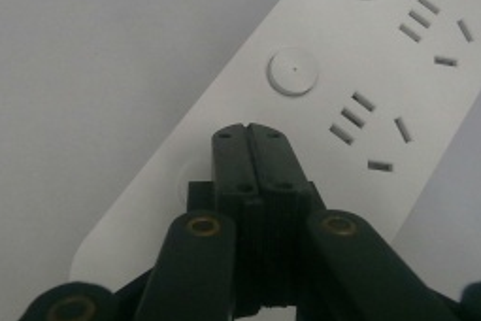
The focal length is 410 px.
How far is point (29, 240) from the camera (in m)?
0.132
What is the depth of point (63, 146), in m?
0.141
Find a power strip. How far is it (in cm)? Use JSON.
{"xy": [376, 29], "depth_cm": 13.0}
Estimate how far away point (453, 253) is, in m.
0.149
